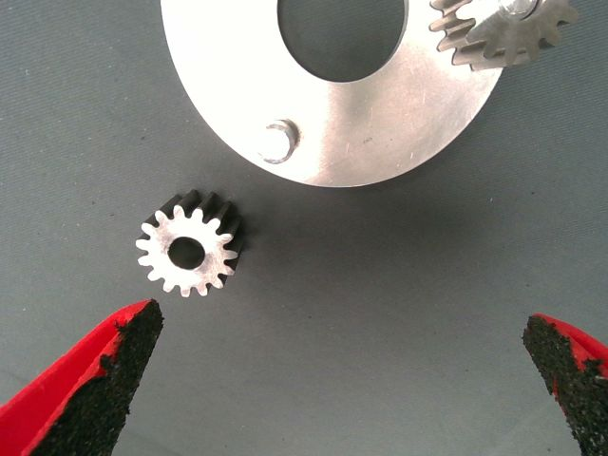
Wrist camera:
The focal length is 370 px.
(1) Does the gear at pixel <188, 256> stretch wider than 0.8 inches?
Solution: Yes
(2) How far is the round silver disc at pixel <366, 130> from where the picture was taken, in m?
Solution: About 0.149 metres
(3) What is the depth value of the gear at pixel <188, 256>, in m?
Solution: About 0.151 metres
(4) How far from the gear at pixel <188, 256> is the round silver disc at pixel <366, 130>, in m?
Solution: About 0.088 metres
